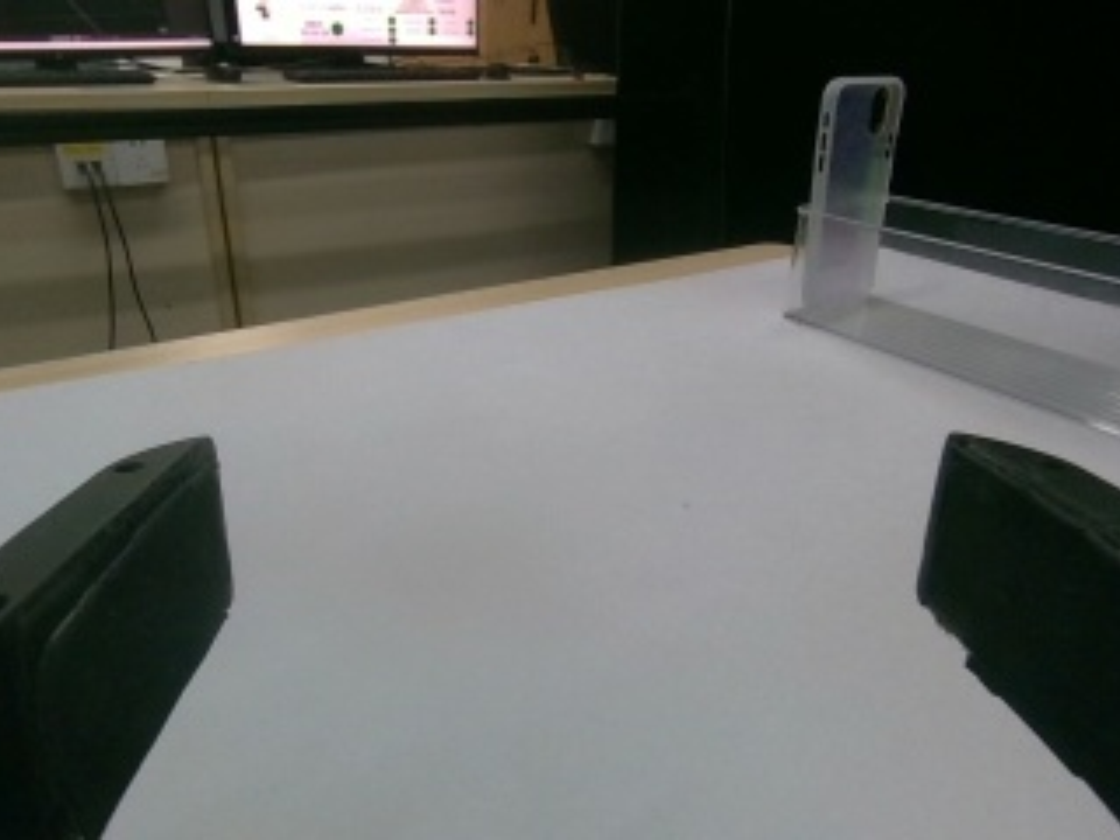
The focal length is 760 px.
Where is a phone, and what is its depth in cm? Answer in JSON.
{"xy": [855, 120], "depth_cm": 46.3}
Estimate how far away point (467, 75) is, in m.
1.730
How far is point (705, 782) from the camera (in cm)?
19.7
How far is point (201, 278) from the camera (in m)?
1.471
